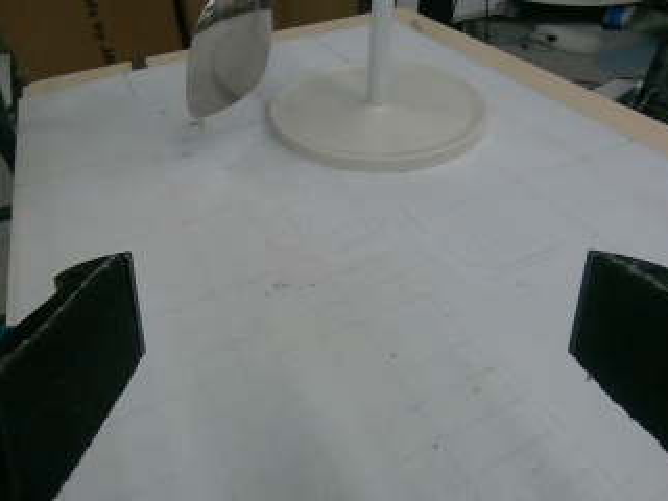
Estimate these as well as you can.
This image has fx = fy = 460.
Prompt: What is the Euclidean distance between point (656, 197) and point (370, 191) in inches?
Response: 8.3 inches.

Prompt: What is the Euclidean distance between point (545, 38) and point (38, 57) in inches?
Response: 98.0 inches.

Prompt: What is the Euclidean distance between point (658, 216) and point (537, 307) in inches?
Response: 5.5 inches.

